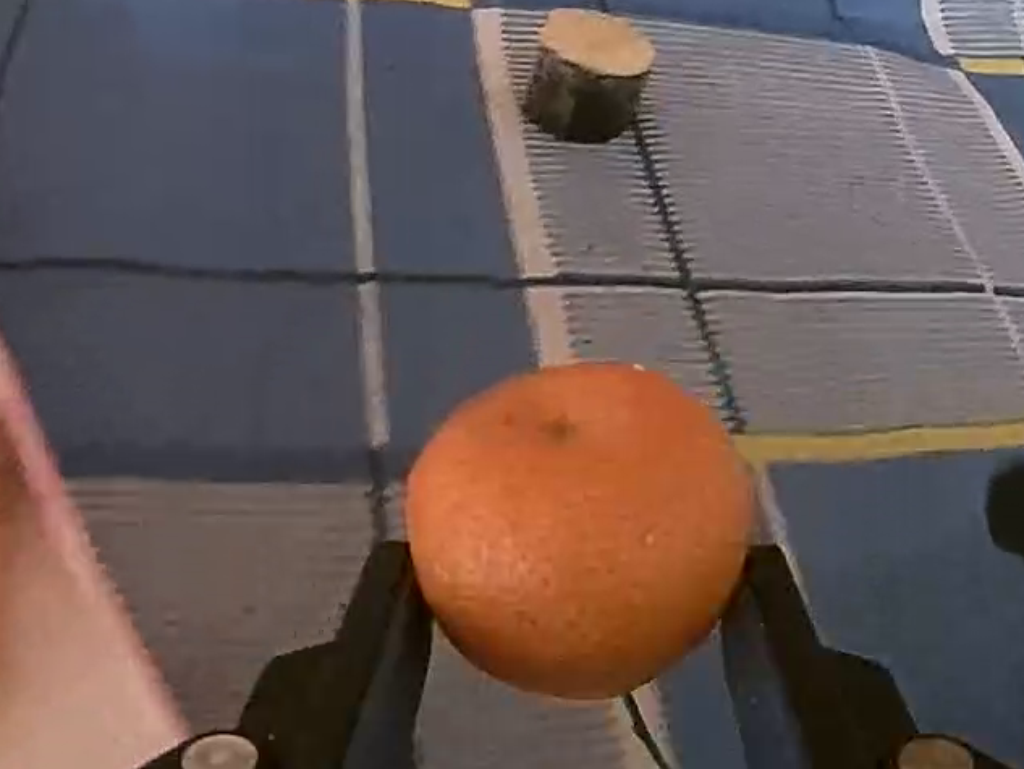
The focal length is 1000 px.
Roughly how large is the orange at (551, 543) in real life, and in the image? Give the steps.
True span ≈ 3.7 cm
Edge pixels: (428, 605), (734, 452)
Span in the image = √((734 - 428)² + (605 - 452)²) = 342 px
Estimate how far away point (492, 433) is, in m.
0.106
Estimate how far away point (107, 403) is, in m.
0.180
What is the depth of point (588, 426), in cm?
10.5
